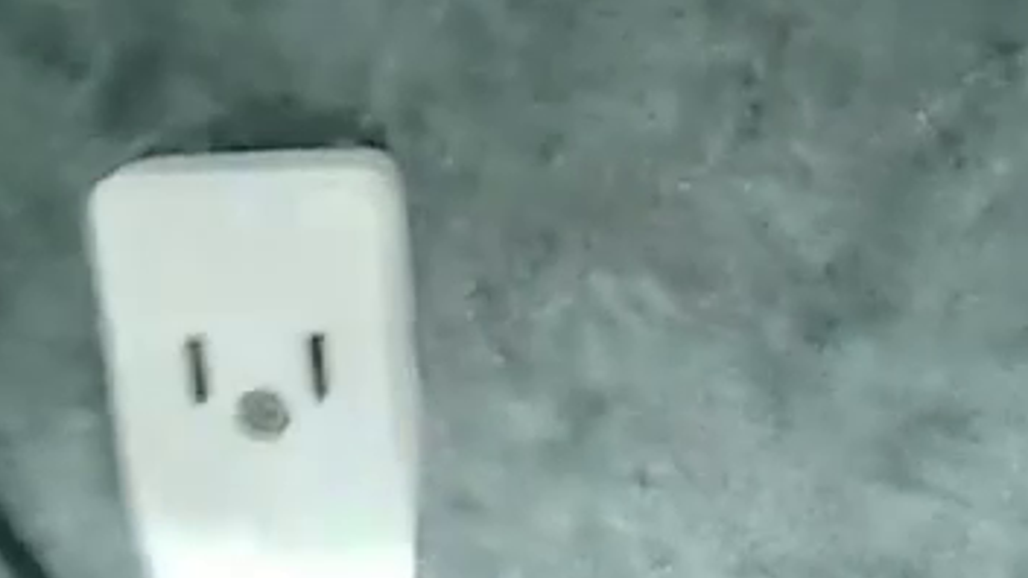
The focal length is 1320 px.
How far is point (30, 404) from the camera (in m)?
0.151
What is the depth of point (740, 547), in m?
0.166
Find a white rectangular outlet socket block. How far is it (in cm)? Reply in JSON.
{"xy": [252, 272], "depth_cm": 13.6}
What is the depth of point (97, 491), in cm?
15.7
